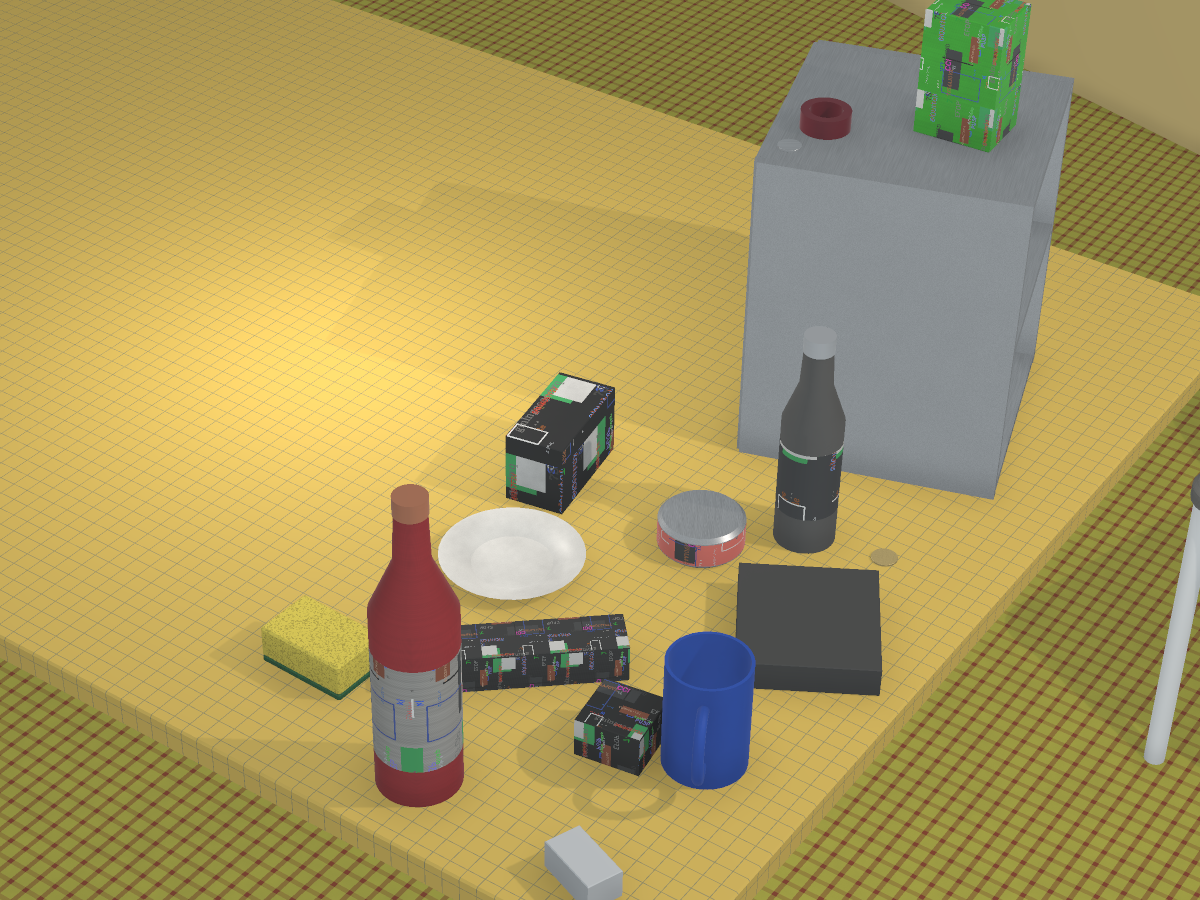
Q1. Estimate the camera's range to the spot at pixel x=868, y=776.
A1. 3.37 m

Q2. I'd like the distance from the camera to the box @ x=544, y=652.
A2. 2.22 m

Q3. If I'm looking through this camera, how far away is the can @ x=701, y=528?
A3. 2.37 m

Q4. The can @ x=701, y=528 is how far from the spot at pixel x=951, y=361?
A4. 0.29 m

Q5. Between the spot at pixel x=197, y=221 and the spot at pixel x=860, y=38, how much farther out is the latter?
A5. 2.24 m

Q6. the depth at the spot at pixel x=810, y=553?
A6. 2.40 m

